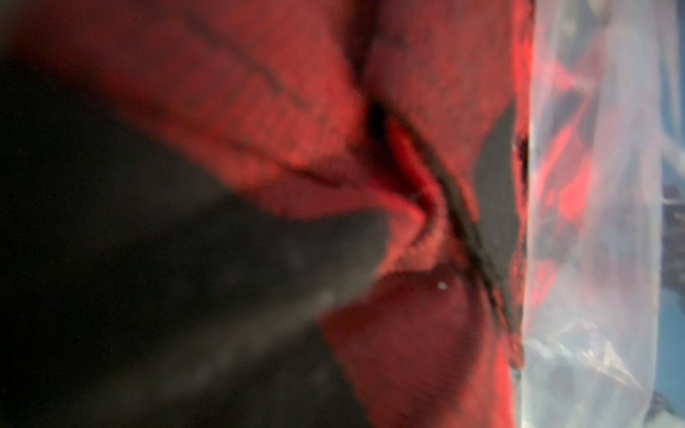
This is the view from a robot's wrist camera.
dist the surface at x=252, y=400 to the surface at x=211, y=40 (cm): 8.4
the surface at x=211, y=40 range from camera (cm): 5.7
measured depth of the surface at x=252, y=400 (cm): 6.2
